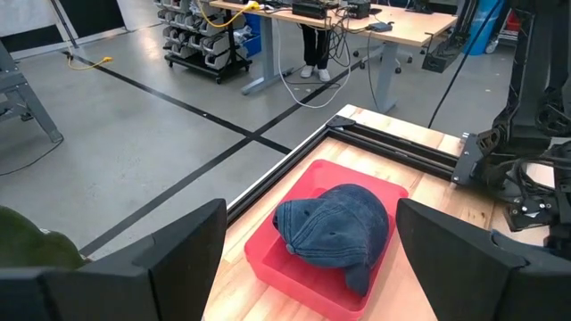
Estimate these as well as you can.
**Question:** What is the true 3D distance from the spot at pixel (x=439, y=267) to the spot at pixel (x=220, y=139) (inches)?
**Answer:** 91.9

**Question:** What is the distance between the camera and the spot at pixel (x=328, y=172) (inches)?
**Answer:** 23.7

**Question:** Do you see a blue hat anywhere? Reply YES or NO.
**Answer:** YES

